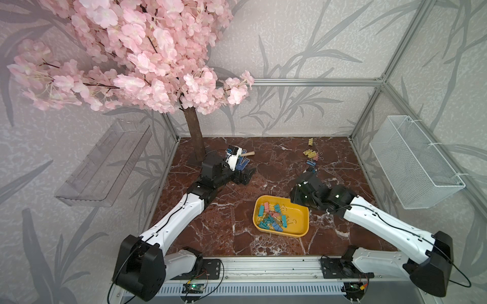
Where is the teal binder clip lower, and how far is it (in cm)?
(262, 209), 89.1 cm
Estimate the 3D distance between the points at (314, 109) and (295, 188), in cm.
62.2
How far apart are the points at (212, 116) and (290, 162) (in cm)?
55.4
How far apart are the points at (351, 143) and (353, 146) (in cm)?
2.1
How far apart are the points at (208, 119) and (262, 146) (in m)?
0.385
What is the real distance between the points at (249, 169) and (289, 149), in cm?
51.3
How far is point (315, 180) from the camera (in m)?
0.575
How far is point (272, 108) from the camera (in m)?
1.120
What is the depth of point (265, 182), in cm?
101.0
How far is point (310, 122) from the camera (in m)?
1.204
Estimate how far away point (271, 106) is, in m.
1.108
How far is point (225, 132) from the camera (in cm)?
125.5
